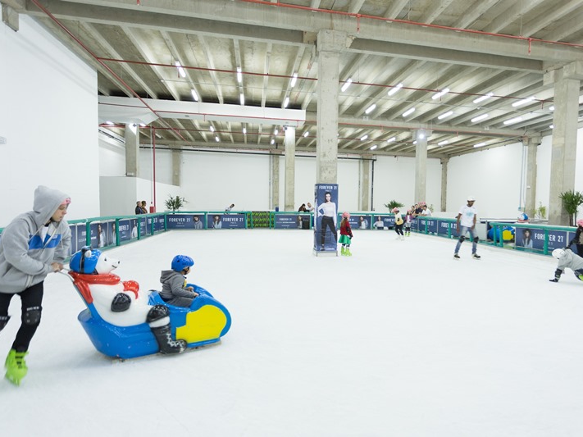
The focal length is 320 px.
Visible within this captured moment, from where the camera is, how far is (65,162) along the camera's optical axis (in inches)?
408

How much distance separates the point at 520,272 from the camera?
7.03m

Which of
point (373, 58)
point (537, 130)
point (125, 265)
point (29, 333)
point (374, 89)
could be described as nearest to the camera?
point (29, 333)

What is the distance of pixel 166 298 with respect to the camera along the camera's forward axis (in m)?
3.13

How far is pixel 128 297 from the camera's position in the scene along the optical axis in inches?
105

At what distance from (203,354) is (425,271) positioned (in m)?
5.49

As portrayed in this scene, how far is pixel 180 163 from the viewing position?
2737 cm

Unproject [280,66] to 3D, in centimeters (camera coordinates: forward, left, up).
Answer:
(1362, 48, 642)

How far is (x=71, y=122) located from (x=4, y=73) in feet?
9.77

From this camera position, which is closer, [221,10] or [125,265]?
[125,265]

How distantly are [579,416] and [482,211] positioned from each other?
29435mm

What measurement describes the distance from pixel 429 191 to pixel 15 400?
34.4 meters

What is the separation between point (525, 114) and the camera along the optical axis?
18.7 metres

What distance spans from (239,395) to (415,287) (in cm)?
413

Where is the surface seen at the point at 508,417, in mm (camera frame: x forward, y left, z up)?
(2121, -1436, -1317)

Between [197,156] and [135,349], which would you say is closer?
[135,349]

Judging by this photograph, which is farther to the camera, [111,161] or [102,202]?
[111,161]

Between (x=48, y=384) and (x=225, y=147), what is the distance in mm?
26534

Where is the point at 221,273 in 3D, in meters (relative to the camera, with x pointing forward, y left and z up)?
(6.63, 1.42, -1.13)

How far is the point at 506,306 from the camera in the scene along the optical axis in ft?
15.0

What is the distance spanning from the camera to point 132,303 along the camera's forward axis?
2737 mm

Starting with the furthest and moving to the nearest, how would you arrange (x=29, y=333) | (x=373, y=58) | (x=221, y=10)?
(x=373, y=58) → (x=221, y=10) → (x=29, y=333)

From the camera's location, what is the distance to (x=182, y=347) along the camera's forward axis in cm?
297
